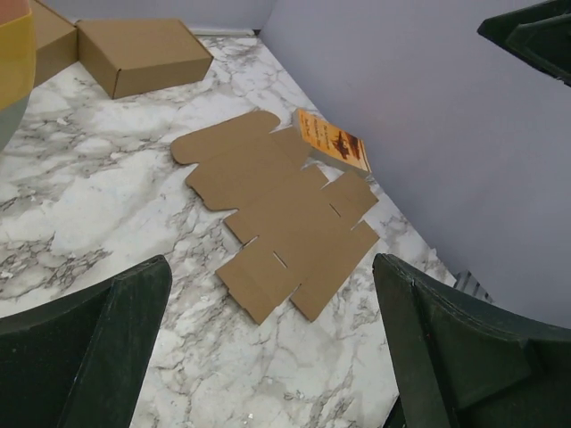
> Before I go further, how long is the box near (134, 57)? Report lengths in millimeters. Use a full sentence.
End to end, the box near (134, 57) spans about 196 mm.
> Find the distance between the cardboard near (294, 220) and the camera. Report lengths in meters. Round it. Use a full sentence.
In this image, the depth of the cardboard near (294, 220) is roughly 0.57 m.
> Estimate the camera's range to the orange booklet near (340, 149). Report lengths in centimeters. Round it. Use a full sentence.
The orange booklet near (340, 149) has a depth from the camera of 72 cm.
